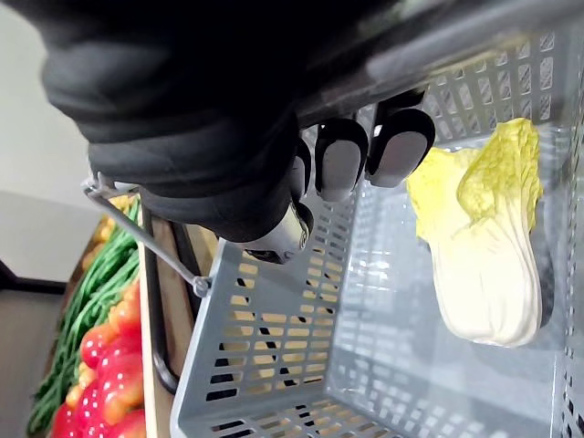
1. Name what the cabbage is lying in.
A grey plastic basket
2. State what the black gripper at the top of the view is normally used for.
It is used for grasping and moving objects.
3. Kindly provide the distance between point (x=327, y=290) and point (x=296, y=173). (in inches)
9.5 inches
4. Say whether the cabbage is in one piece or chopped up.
The cabbage is in one piece.
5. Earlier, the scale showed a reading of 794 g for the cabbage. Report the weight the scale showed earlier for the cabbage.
794 g
